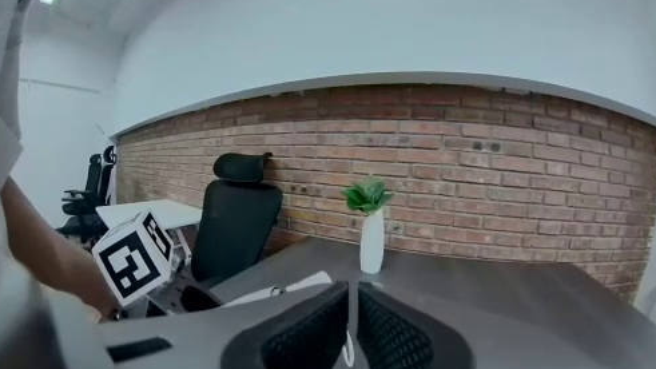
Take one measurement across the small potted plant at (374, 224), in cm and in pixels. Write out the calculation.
True span ≈ 24.7 cm
Opposite edges: (364, 180), (383, 257)
Span in pixels = √((383 - 364)² + (257 - 180)²) = 79 px
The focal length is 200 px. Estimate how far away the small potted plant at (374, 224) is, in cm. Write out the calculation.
Distance = focal length · true span / span in pixels = 200 · 24.7 / 79 = 62.5 cm
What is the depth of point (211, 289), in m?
0.42
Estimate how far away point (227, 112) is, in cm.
108.2
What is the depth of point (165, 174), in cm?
137.4
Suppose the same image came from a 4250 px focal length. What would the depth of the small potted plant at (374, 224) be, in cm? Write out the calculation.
Distance = focal length · true span / span in pixels = 4250 · 24.7 / 79 = 1328.8 cm
